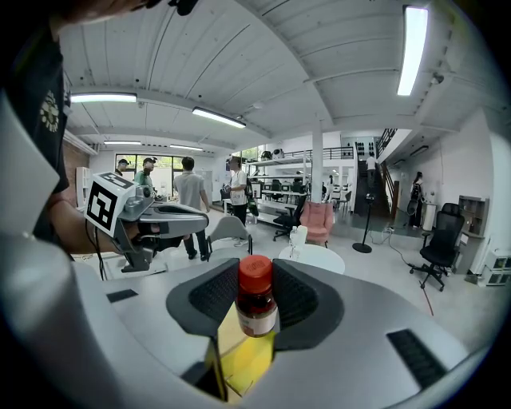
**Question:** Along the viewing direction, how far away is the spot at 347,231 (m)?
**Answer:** 2.49 m

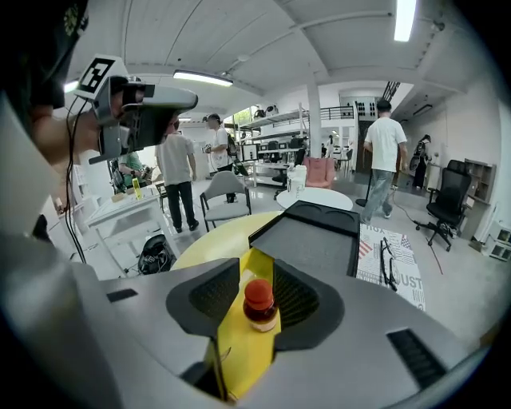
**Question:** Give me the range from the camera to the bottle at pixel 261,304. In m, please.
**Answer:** 0.10 m

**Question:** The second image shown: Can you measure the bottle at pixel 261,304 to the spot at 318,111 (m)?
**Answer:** 3.32 m

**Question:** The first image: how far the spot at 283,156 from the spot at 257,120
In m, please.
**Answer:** 1.19 m

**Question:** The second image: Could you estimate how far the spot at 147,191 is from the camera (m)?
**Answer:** 0.90 m

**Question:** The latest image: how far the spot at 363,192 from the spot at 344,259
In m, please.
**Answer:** 3.06 m

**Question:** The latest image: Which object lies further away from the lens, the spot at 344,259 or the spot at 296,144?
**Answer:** the spot at 296,144

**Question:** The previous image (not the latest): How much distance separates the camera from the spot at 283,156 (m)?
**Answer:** 3.26 m

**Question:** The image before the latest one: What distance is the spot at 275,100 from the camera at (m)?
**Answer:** 1.97 m

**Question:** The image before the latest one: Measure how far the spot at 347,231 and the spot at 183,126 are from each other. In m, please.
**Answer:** 5.27 m

